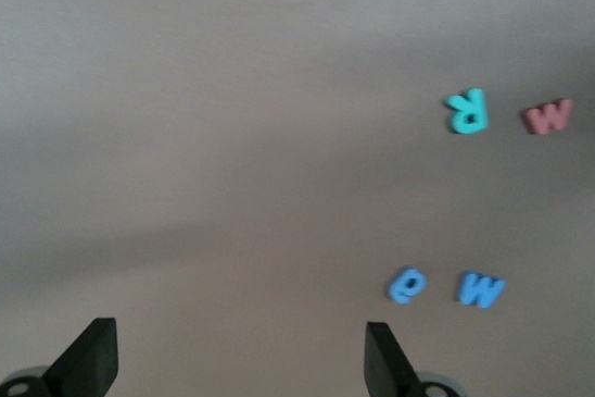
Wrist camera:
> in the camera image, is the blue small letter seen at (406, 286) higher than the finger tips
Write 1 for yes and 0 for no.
1
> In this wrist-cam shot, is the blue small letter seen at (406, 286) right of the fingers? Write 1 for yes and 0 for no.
1
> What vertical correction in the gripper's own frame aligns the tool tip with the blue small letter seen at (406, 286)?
down by 5.0cm
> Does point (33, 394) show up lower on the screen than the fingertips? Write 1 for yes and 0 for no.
1
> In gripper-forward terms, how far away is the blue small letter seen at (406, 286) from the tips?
about 21.3cm
